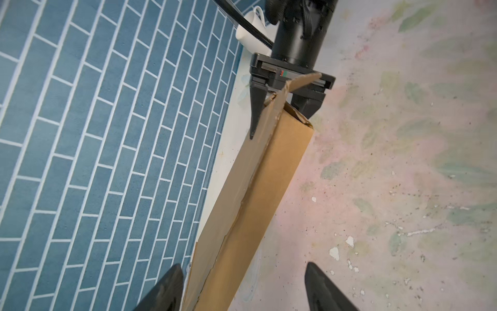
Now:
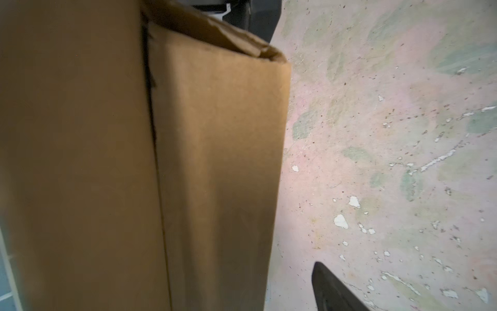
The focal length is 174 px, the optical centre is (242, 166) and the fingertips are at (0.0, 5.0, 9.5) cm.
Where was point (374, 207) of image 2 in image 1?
[364, 251]
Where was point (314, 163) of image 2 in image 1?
[329, 200]
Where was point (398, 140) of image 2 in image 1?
[396, 207]
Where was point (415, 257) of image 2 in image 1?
[384, 303]
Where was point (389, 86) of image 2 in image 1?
[401, 167]
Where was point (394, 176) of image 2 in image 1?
[386, 232]
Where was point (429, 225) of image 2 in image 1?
[402, 280]
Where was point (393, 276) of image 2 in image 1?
out of view
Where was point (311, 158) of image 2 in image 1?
[328, 196]
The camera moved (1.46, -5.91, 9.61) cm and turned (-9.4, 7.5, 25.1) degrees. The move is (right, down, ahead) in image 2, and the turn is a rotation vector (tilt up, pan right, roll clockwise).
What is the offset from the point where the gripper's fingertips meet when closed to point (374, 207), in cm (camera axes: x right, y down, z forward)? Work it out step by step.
In image 1: (364, 251)
Lens distortion: small, but non-square pixels can throw off triangulation
Estimated depth ≈ 23.3 cm
Right of the camera ≈ 17.6 cm
Down from the camera ≈ 5.1 cm
Offset = (right, down, depth) - fingertips = (17.6, 5.1, 23.3) - (0.0, 5.0, 9.5) = (17.6, 0.1, 13.8) cm
Would the fingertips close on that exact spot? no
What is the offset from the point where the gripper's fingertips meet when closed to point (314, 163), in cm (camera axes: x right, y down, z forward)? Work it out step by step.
In image 1: (329, 200)
Lens distortion: small, but non-square pixels can throw off triangulation
Estimated depth ≈ 27.3 cm
Right of the camera = (x - centre x) * depth / focal length = (314 - 242) * 27.3 / 174 = 11.3 cm
Down from the camera = (y - centre y) * depth / focal length = (163 - 166) * 27.3 / 174 = -0.5 cm
Offset = (right, down, depth) - fingertips = (11.3, -0.5, 27.3) - (0.0, 5.0, 9.5) = (11.3, -5.5, 17.8) cm
Would the fingertips close on that exact spot? no
